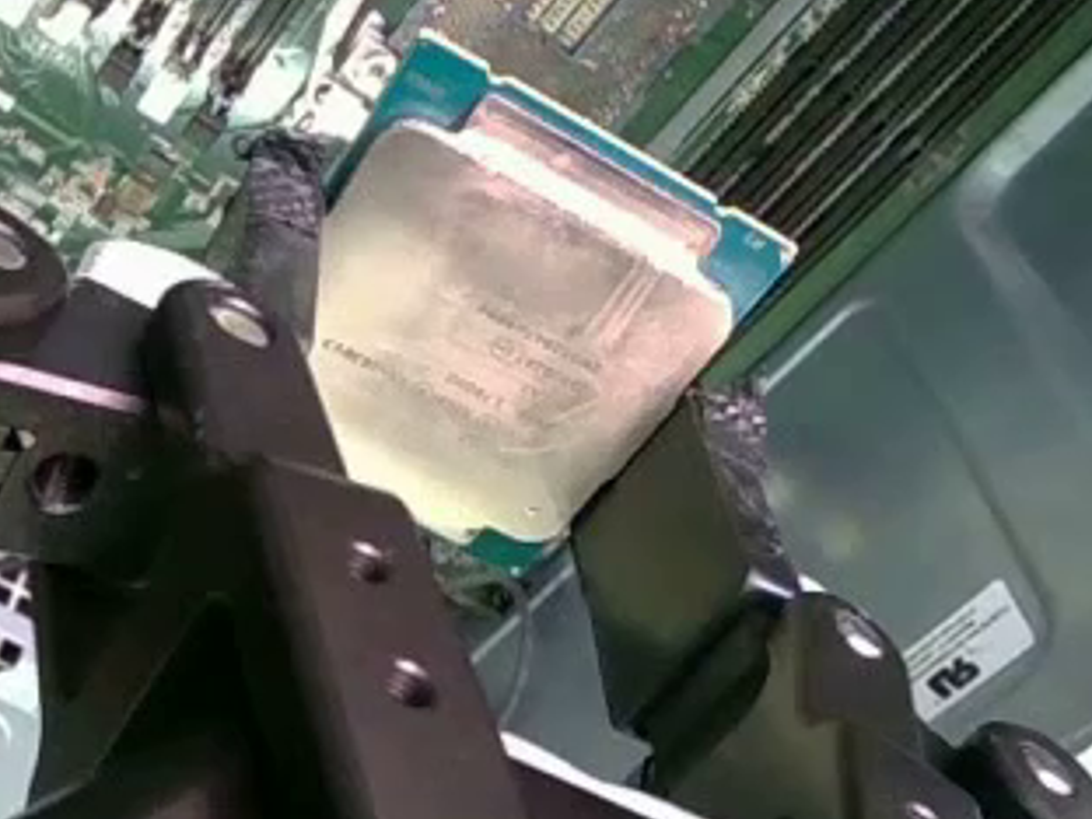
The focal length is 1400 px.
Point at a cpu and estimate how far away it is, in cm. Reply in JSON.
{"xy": [530, 316], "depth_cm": 14.1}
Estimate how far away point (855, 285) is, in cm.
31.0
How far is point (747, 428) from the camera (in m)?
0.149
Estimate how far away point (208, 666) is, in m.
0.091
